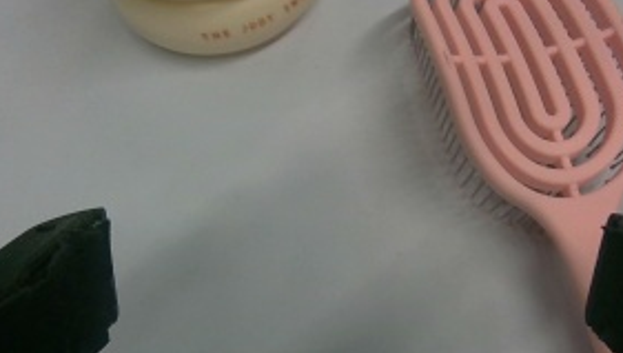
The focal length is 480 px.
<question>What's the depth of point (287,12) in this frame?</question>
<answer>0.211 m.</answer>
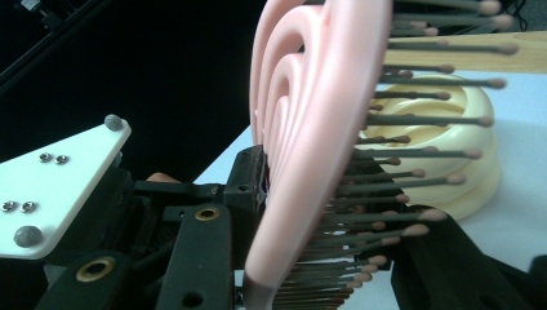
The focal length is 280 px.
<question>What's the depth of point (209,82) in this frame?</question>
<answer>1.067 m.</answer>
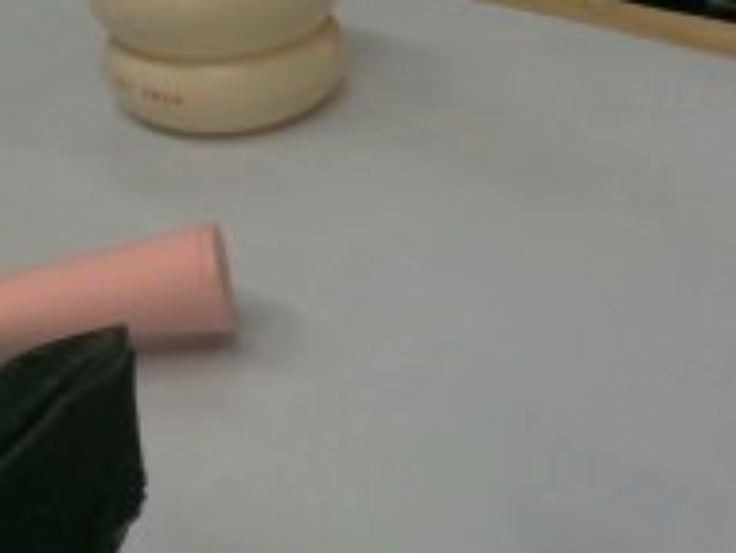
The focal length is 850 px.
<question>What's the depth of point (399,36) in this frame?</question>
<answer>0.434 m.</answer>
